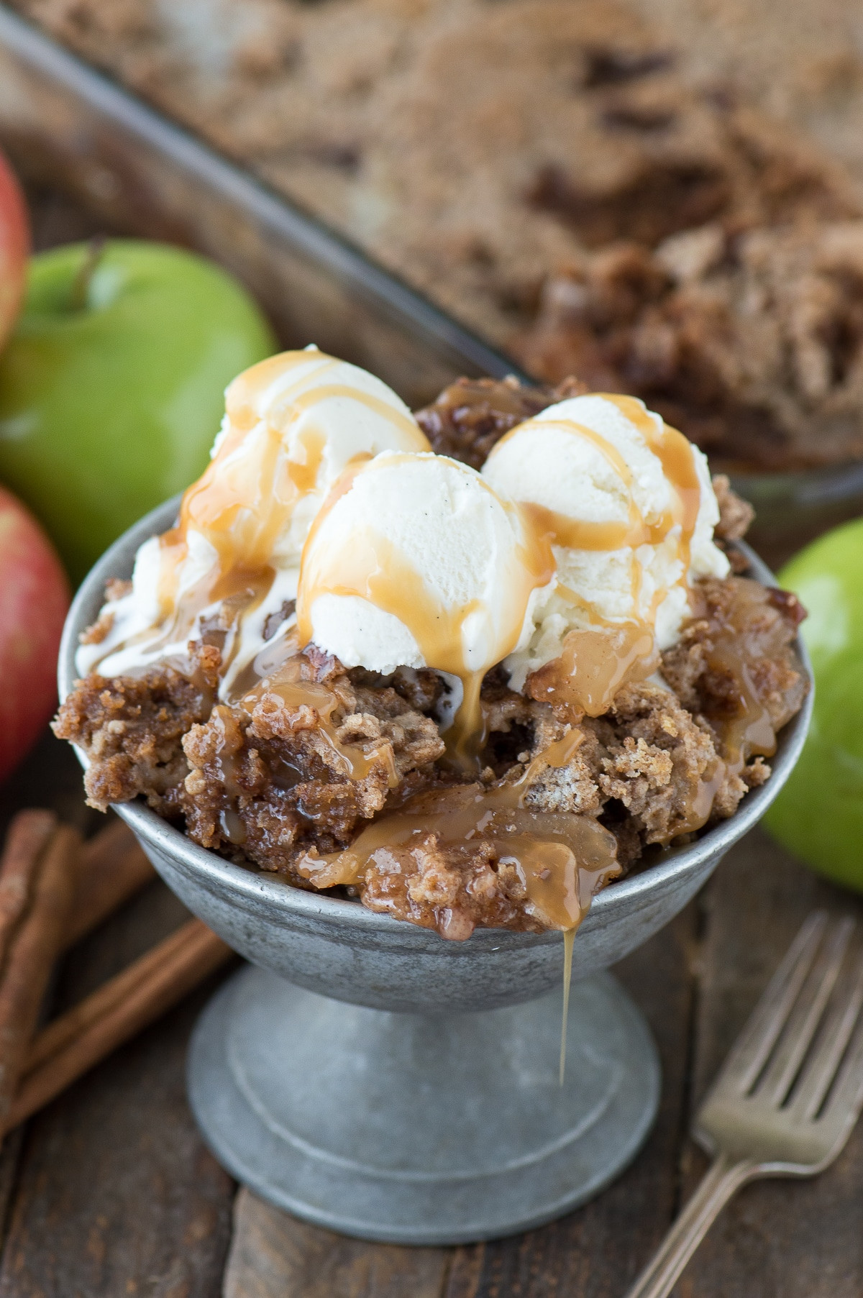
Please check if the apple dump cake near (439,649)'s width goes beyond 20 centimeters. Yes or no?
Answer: no
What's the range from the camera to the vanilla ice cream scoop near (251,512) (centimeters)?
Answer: 27.9 centimeters
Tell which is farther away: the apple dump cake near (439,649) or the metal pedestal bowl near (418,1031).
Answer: the metal pedestal bowl
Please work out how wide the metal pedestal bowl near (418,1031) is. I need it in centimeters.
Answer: 11.2 centimeters
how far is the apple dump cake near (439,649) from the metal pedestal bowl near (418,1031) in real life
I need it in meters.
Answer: 0.083 meters
